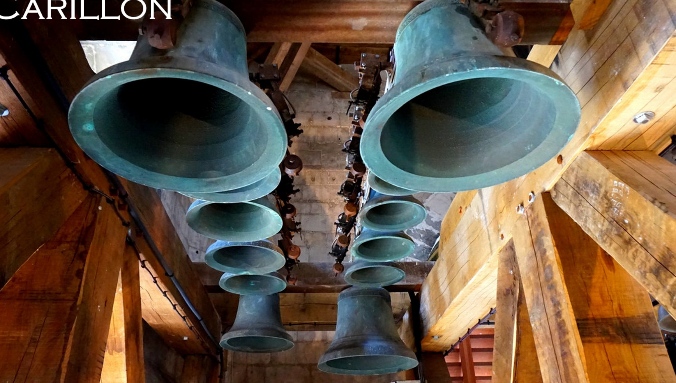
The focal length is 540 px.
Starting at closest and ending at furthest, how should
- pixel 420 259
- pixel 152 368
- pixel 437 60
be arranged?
1. pixel 437 60
2. pixel 152 368
3. pixel 420 259

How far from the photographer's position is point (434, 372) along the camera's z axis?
15.3 ft

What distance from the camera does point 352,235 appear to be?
5351 mm

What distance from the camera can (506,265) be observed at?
9.36ft

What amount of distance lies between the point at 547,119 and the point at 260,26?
3.55 ft

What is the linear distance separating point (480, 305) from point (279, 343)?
5.06 ft

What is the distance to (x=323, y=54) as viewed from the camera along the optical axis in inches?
259

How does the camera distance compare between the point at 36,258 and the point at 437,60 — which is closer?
the point at 437,60

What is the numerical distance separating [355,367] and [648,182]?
2740mm

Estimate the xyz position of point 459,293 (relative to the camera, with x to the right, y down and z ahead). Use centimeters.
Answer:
(79, 67, 356)

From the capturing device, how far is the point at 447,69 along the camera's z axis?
4.86 ft

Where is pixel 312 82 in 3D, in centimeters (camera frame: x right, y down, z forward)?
(-32, -135, 665)

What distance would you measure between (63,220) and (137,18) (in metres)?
0.88

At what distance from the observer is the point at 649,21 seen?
5.69ft

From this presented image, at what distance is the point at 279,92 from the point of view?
2.36 m

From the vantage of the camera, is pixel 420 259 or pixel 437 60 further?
pixel 420 259

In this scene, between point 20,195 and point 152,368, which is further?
point 152,368

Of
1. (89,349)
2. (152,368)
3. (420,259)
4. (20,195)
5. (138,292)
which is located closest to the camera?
(20,195)

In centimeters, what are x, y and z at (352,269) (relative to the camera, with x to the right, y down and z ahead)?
(10, 51, 356)

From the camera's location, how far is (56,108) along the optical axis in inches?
83.5

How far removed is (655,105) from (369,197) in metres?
1.42

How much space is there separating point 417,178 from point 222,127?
76cm

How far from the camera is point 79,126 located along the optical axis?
5.37ft
